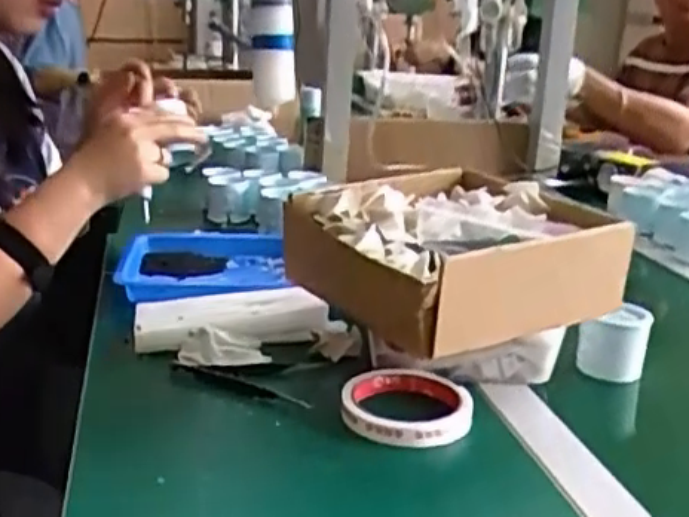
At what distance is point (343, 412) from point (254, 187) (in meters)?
0.489

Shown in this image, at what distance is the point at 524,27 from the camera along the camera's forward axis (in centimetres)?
170.4

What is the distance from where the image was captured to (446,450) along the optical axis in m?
0.588

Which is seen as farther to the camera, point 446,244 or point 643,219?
point 643,219

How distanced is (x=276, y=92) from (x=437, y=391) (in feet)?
2.876

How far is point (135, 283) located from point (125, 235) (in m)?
0.208

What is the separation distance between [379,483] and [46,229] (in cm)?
42.6

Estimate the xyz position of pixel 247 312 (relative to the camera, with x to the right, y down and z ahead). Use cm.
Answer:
(-8.3, 4.6, 74.2)

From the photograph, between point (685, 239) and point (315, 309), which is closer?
point (315, 309)

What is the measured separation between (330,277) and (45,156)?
435mm

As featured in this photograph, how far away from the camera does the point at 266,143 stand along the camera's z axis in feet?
4.405

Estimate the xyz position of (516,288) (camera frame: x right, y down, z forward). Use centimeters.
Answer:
(11.2, 2.0, 57.4)

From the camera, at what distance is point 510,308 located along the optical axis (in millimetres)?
578

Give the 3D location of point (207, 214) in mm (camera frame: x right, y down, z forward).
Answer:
(-179, -57, 1135)

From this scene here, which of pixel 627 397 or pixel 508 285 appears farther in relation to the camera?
pixel 627 397

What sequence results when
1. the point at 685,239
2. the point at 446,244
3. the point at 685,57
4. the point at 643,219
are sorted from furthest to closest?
the point at 685,57, the point at 643,219, the point at 685,239, the point at 446,244

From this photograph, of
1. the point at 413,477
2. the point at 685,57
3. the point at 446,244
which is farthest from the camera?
the point at 685,57

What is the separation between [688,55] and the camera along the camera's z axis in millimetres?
2000

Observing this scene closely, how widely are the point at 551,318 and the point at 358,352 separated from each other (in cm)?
17.3

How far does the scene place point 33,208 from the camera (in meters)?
0.799

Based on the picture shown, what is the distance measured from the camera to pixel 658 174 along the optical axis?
1.302 meters

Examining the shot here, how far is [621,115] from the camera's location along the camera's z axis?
1648 mm

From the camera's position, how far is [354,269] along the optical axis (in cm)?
61.7
